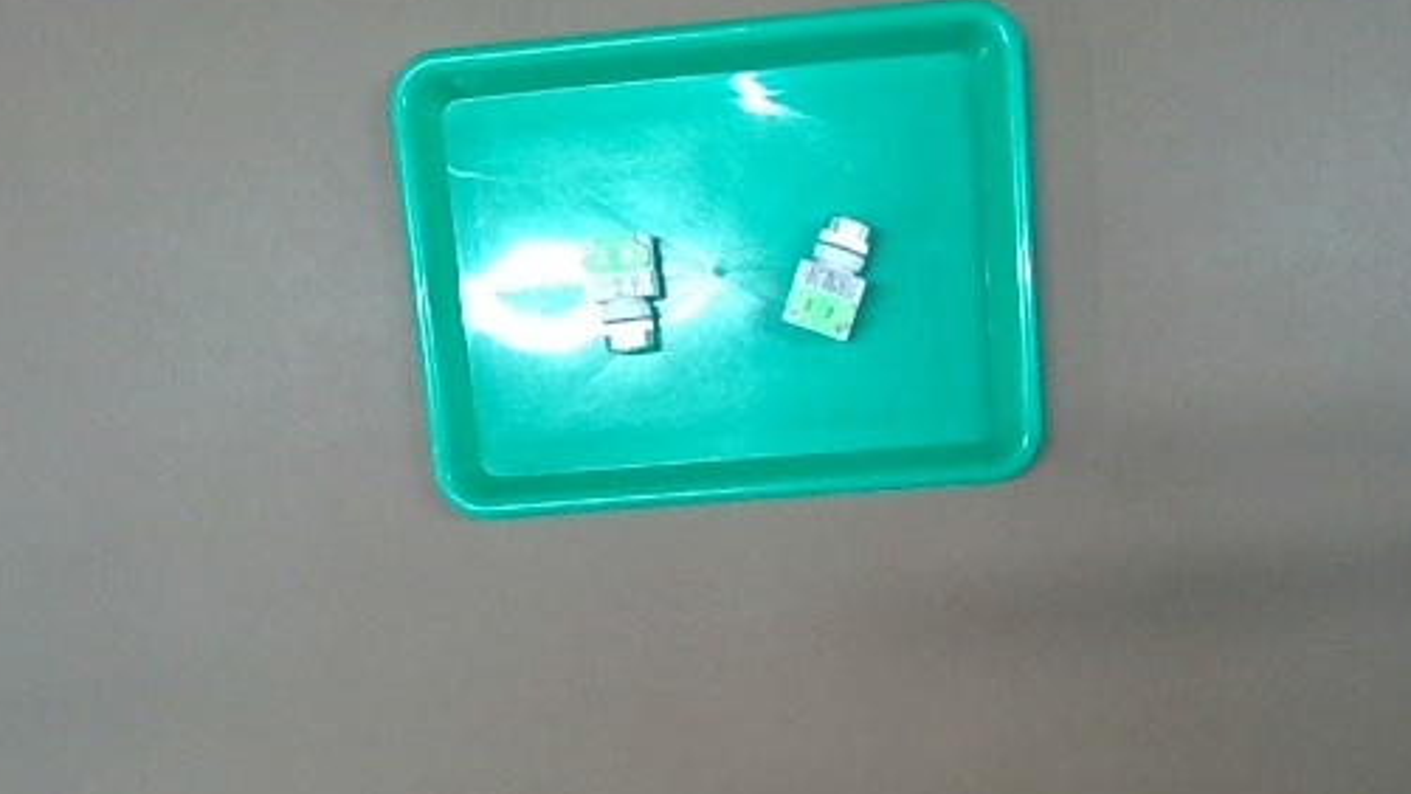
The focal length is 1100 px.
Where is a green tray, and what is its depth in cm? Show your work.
Location: (719, 139)
Edge pixels: (414, 283), (1029, 236)
Apparent span = √((1029 - 414)² + (283 - 236)²) = 617 px
True span ≈ 33.4 cm
Depth = focal length · true span / apparent span = 1100 · 33.4 / 617 = 59.5 cm
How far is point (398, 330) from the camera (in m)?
0.624
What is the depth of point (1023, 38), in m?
0.586
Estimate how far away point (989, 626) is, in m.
0.636
